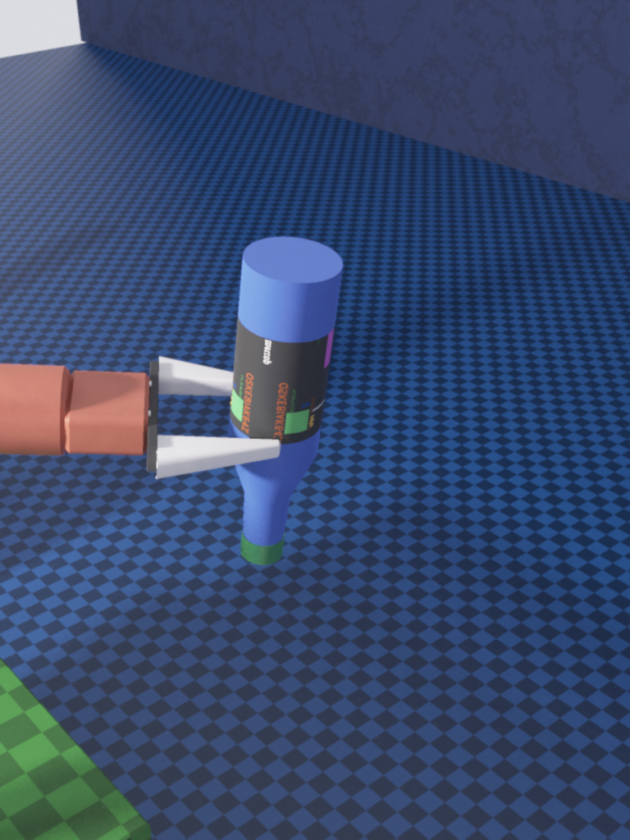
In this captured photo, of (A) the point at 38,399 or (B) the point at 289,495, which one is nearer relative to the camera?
(A) the point at 38,399

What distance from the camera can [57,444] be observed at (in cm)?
71.2

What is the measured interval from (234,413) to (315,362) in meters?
0.07

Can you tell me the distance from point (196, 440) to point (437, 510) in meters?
1.64

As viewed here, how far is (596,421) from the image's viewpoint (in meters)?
2.61

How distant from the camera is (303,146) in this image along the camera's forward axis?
4457mm

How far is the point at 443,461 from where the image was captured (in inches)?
97.31

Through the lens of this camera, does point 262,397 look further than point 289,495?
No

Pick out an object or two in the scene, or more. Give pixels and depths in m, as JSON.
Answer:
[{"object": "bottle", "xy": [280, 376], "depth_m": 0.698}]

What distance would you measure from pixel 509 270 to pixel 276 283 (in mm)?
2790

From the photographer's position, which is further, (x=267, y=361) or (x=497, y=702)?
(x=497, y=702)

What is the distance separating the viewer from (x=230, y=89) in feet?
17.14

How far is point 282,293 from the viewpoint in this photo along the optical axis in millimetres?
666

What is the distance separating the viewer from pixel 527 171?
13.562ft

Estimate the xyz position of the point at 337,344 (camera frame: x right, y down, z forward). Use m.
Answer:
(0.058, -0.194, 2.965)

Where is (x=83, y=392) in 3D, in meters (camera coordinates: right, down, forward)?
(-0.146, -0.017, 0.725)

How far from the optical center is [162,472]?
2.272 feet

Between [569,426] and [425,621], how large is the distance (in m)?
0.77
